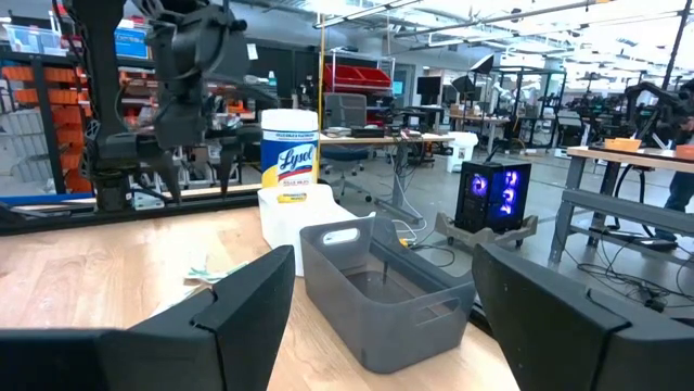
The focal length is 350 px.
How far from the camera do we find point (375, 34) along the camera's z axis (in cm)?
548.8

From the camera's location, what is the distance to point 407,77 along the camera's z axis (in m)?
5.546

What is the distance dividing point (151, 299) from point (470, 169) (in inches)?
91.15

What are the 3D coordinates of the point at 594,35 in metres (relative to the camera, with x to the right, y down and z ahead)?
(3.389, -2.238, 4.729)

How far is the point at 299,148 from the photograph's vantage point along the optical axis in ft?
2.060

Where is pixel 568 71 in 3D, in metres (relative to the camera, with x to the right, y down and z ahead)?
(3.162, -1.821, 4.942)

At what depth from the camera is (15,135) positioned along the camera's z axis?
2245mm

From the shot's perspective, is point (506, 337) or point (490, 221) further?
point (490, 221)

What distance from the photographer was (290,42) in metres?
5.322

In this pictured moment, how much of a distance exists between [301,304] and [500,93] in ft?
17.178

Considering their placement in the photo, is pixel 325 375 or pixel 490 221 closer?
pixel 325 375

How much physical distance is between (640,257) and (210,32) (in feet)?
10.416

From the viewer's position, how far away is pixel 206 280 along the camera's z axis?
46.2 centimetres

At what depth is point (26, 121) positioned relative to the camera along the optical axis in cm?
228.5

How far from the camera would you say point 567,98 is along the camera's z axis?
487.9 centimetres

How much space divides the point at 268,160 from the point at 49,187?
2.601 meters

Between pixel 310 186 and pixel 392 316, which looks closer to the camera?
pixel 392 316
